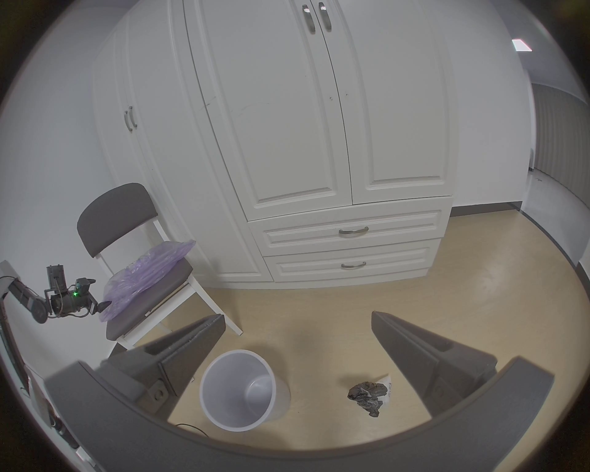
I need the depth offset of the spot at (309, 304) relative to the spot at (318, 352), please. Answer in meters. Number only.
Answer:
0.206
Camera-to-spot at (408, 240) range? Answer in meters. Number only.
Answer:
0.556
Based on this photo, what's the distance between the spot at (408, 240) and the spot at (287, 141)? Answer in meters. Number only.
Answer:
0.578
Tell me which of the spot at (192, 119) and the spot at (278, 257) is more distant from the lens.
Answer:
spot at (278, 257)
How far away does the spot at (287, 141) sit from the point where this was shot? Answer in meters. Number only.
Answer:
0.432
Camera-to-spot at (402, 233) range? Answer in meters. Number only.
Answer:
0.542
If you stretched a string from the spot at (192, 119) straight to the spot at (309, 304), how long would it be? Answer in meters. Number only.
Answer:
0.906
The spot at (402, 233) to the spot at (318, 352), how far? Answer in meters. Number only.
Answer:
0.569
